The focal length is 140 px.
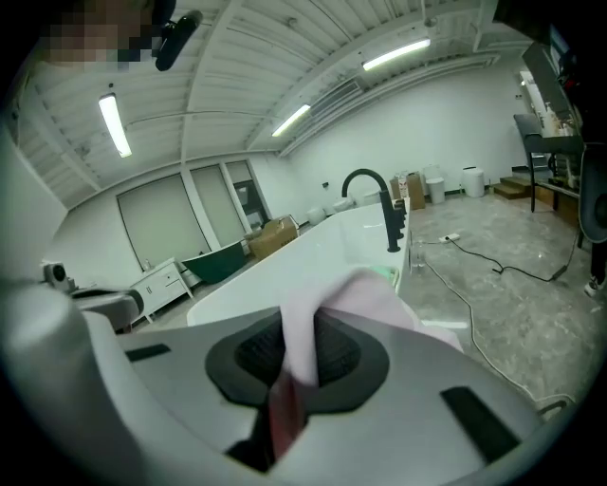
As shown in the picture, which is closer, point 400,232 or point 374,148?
point 400,232

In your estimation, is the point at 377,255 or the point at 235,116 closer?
the point at 377,255

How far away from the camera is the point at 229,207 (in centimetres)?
346.8

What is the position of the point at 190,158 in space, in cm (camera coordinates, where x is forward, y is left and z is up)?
(244.9, 251.7, 177.8)

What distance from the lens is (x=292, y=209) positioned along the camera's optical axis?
4566mm

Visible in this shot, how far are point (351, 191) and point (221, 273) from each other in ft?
12.21

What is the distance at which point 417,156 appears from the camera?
233.3 cm

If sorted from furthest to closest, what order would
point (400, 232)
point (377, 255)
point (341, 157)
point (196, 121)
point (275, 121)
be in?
1. point (341, 157)
2. point (275, 121)
3. point (196, 121)
4. point (377, 255)
5. point (400, 232)

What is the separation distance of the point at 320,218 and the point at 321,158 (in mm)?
1758

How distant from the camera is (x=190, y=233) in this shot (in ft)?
9.15

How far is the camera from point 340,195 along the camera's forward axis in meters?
3.99

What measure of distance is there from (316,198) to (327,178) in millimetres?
788

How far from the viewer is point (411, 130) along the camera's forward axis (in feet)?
7.10

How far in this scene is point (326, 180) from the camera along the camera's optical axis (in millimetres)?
4065

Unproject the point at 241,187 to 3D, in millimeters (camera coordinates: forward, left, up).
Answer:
(3715, 1738, 1416)

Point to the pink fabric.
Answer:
[352,289]

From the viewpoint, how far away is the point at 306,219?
16.199 feet

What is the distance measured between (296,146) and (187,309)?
16.328 feet
